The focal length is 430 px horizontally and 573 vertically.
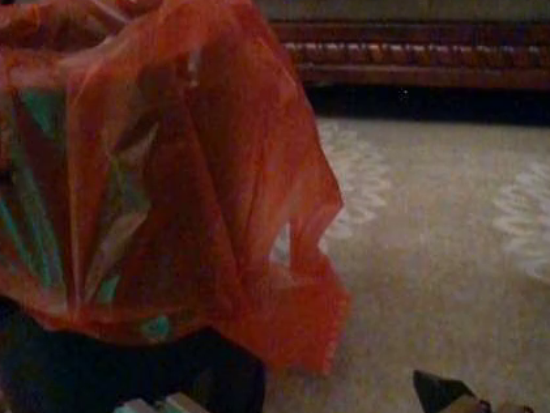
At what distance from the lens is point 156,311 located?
10.24 inches

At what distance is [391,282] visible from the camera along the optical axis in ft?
1.728

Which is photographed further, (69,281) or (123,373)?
(123,373)

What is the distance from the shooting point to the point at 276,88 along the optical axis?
0.293m

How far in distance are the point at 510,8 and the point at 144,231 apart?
728mm

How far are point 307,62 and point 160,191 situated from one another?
635mm

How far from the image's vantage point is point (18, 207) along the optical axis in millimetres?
236

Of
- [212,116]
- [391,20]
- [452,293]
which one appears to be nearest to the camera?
[212,116]

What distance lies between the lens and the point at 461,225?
60.3 cm

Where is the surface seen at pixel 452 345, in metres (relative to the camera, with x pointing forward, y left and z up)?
(0.446, -0.192, -0.113)

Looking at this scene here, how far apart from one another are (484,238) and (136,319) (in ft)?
1.621

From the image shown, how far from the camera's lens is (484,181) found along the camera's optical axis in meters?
0.692

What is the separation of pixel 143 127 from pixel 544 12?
745 mm

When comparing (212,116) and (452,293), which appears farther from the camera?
(452,293)

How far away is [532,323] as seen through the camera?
457 millimetres

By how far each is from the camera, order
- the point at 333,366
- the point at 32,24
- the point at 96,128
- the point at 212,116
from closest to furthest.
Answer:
the point at 96,128 < the point at 212,116 < the point at 32,24 < the point at 333,366

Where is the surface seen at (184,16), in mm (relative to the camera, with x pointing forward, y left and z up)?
(258, 53, 84)

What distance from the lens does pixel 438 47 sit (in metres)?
0.763

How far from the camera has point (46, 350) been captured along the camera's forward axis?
0.275 m

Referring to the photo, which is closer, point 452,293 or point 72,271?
point 72,271

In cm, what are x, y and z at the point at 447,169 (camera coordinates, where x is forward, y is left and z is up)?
(72.7, -29.8, 4.8)

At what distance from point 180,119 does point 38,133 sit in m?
0.073

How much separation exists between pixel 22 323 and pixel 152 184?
0.116m
